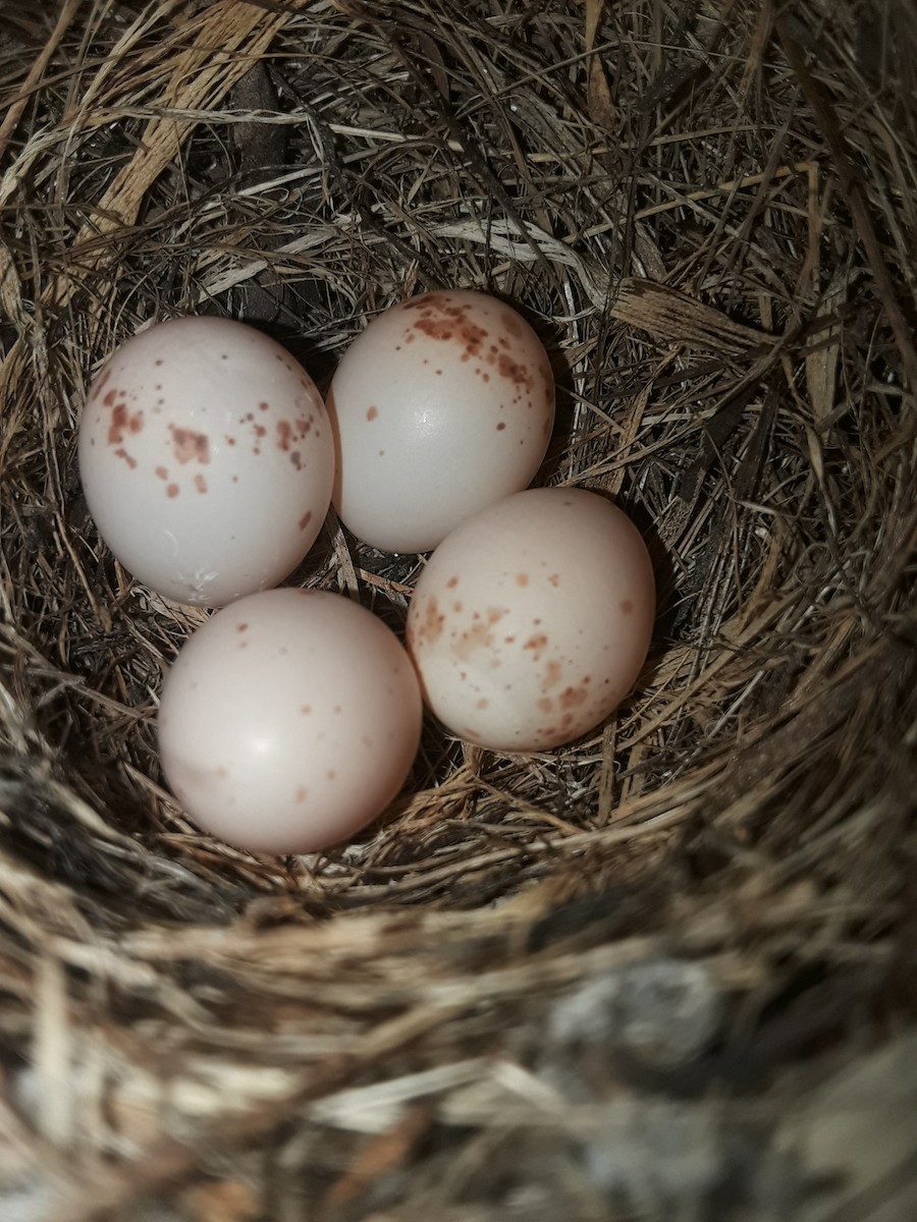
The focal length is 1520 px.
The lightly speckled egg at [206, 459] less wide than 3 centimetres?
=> yes
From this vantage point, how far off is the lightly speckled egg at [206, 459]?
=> That's 8.6 centimetres.
